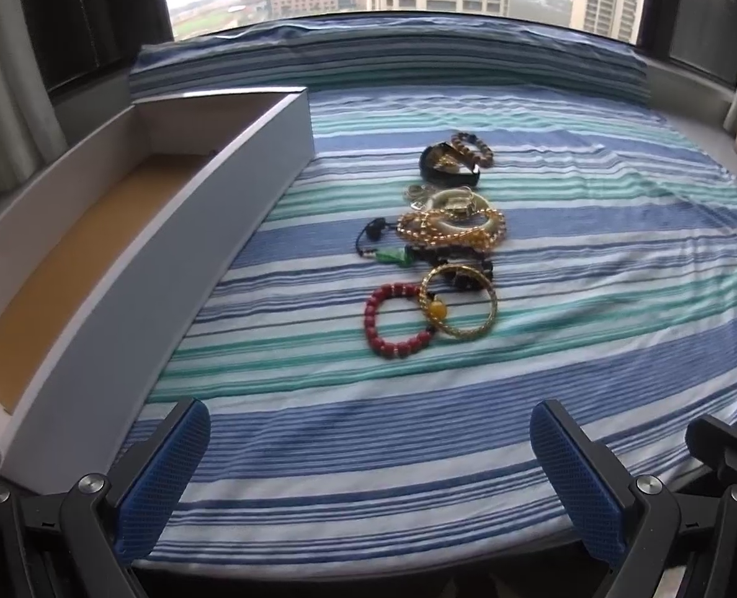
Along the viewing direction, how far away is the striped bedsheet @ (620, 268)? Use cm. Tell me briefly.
34.4 cm, roughly.
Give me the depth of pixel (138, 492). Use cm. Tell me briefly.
About 6.7 cm from the camera.
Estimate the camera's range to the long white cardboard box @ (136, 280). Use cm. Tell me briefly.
23.8 cm from the camera.
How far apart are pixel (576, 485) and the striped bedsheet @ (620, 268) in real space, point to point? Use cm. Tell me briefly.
I'd say 35.2 cm.
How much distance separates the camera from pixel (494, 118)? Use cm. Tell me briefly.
That's 56.8 cm.
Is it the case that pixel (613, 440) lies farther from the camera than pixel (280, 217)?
No.
